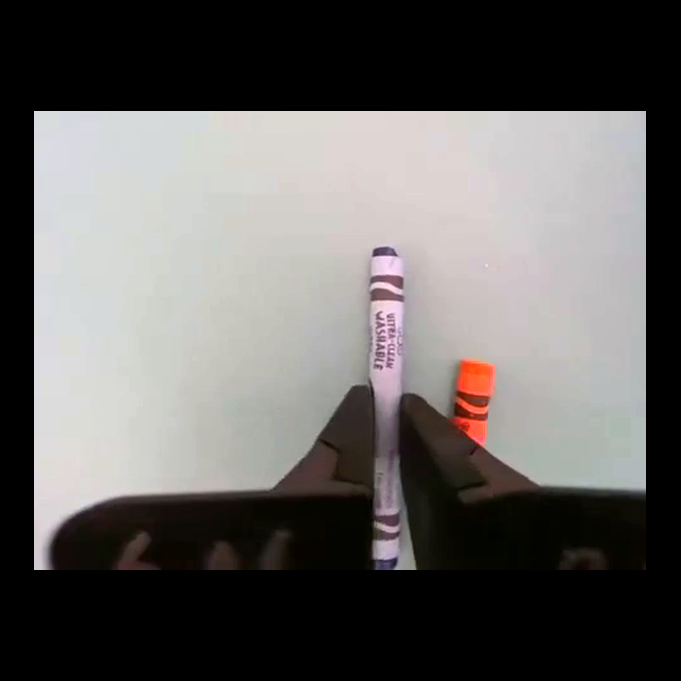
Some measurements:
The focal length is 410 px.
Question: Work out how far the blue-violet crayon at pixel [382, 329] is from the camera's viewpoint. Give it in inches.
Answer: Approx. 3.8 inches.

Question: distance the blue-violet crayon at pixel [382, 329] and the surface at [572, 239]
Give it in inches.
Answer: Approx. 1.9 inches.

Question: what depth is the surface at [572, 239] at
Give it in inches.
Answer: Approx. 3.7 inches.

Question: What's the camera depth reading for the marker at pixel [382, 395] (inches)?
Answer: Approx. 3.9 inches.

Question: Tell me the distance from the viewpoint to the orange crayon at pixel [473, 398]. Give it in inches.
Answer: Approx. 3.8 inches.

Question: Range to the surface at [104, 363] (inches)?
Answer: Approx. 4.1 inches.

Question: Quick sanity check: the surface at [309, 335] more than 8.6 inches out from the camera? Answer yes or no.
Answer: No.

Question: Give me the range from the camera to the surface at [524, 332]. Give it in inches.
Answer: Approx. 3.8 inches.

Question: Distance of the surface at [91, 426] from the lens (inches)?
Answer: Approx. 4.1 inches.

